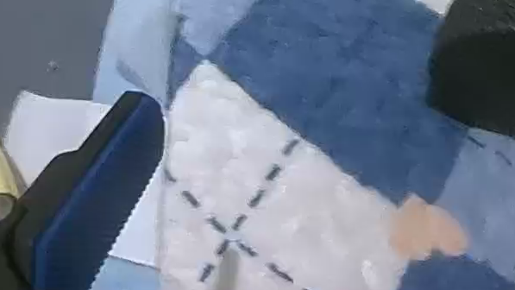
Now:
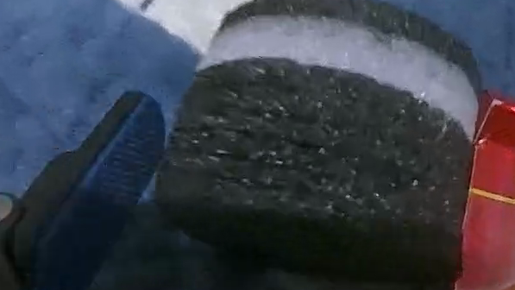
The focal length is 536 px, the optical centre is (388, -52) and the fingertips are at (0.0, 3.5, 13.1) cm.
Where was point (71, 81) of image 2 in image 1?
[356, 20]
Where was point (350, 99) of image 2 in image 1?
out of view
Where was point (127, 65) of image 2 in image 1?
[389, 14]
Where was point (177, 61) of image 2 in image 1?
[419, 14]
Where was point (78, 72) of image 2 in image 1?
[360, 16]
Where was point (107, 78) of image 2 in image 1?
[377, 21]
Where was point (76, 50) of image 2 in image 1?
[357, 4]
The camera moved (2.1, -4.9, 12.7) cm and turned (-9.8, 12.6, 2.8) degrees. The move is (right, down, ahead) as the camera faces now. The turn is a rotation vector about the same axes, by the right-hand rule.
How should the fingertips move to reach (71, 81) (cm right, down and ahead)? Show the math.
In image 1: (356, 20)
Lens distortion: too large to triangulate
Depth ≈ 14.2 cm
Right of the camera ≈ -9.9 cm
Down from the camera ≈ 4.2 cm
From the fingertips = (right, down, depth) − fingertips = (-9.9, 4.2, 14.2) − (0.0, 3.5, 13.1) = (-9.9, 0.7, 1.1) cm
Would the fingertips close on that exact spot? no
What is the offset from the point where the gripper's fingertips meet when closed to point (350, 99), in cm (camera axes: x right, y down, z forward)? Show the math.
In image 1: out of view, so can't triangulate
Depth ≈ 9.7 cm
Right of the camera = (x − centre x) × depth / focal length = (350 − 388) × 9.7 / 536 = -0.7 cm
Down from the camera = (y − centre y) × depth / focal length = (99 − (-52)) × 9.7 / 536 = 2.7 cm
From the fingertips = (right, down, depth) − fingertips = (-0.7, 2.7, 9.7) − (0.0, 3.5, 13.1) = (-0.7, -0.8, -3.4) cm
Would the fingertips close on that exact spot? maybe
